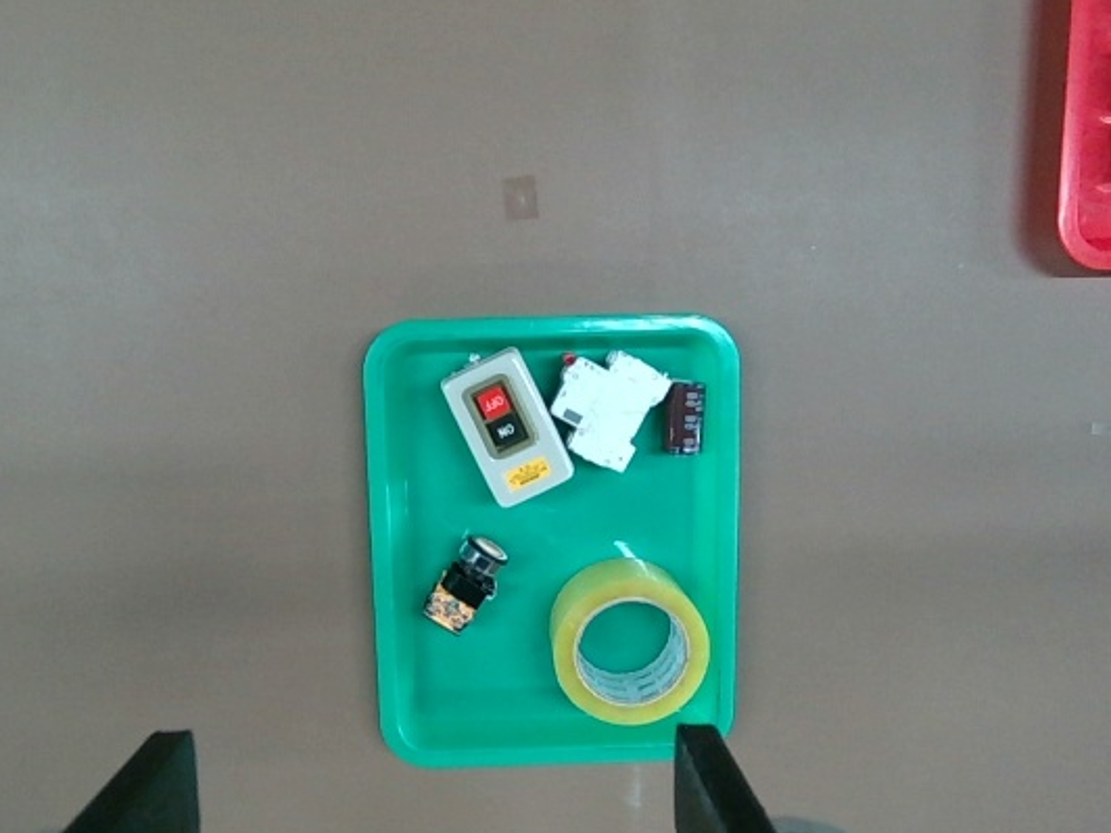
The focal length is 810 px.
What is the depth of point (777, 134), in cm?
57.6
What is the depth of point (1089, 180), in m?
0.580
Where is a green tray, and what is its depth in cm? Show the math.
Pixel: (473, 698)
Edges: (550, 319), (559, 763)
Size in pixels = sqrt((559 - 550)^2 + (763 - 319)^2) = 444 px
Real size: about 33.8 cm
Distance from the camera = focal length * real size / size in pixels = 810 * 33.8 / 444 = 61.7 cm
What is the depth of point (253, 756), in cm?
63.5
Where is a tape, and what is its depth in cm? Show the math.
Pixel: (644, 694)
Edges: (629, 560), (629, 723)
Size in pixels = 723 - 560 = 163 px
Real size: about 11.7 cm
Distance from the camera = focal length * real size / size in pixels = 810 * 11.7 / 163 = 58.1 cm
